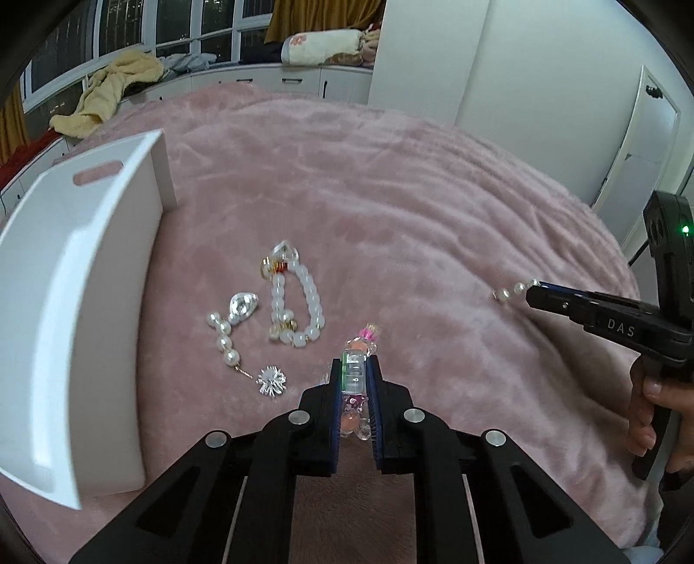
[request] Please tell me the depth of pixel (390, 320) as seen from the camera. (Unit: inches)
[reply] 7.7 in.
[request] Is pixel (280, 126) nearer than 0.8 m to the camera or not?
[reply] Yes.
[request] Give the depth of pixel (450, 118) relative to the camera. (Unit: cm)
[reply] 86.5 cm.
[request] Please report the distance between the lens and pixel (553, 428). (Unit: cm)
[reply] 14.5 cm.
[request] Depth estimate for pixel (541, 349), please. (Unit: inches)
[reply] 7.5 in.
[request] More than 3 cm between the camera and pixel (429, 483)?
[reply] Yes.
